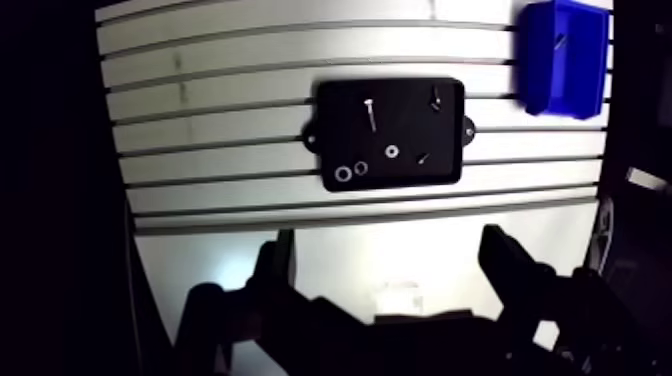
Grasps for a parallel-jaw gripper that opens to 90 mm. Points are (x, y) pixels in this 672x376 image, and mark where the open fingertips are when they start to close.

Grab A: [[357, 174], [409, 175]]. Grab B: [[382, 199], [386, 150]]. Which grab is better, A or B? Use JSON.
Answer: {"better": "B", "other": "too_narrow"}

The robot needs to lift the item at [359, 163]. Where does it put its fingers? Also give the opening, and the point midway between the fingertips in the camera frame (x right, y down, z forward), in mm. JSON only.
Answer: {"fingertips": [[392, 163], [392, 191]], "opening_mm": 43, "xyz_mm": [101, -21, 539]}

